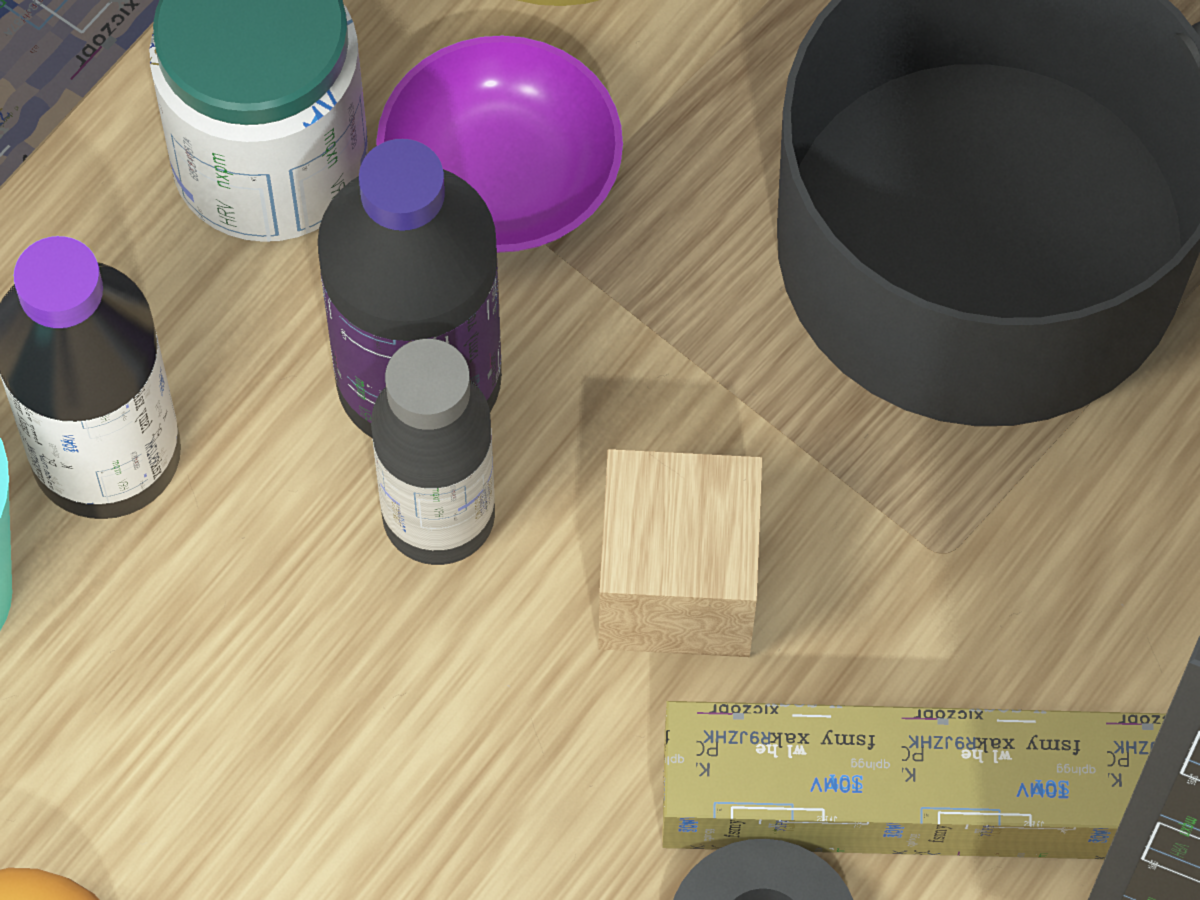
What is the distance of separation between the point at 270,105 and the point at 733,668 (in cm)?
27.6

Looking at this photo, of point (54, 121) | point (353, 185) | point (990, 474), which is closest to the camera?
point (353, 185)

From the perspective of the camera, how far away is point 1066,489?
1.439 meters

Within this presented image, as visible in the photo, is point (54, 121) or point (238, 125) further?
point (54, 121)

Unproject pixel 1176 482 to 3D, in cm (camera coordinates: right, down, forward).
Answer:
(22.5, 1.3, 144.0)

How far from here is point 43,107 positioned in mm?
2412

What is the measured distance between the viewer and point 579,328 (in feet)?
4.810

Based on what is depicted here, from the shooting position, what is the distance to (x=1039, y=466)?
1.443m

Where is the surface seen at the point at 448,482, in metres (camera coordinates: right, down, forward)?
(-0.056, 0.012, 1.354)

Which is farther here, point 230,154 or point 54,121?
point 54,121

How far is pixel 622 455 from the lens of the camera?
138.0 centimetres

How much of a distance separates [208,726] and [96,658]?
0.052 m

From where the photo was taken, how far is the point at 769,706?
4.464 ft

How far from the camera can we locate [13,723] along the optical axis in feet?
4.580

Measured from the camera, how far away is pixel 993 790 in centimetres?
134.8

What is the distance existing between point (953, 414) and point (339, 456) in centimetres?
24.0

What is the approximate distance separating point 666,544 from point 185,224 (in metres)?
0.258

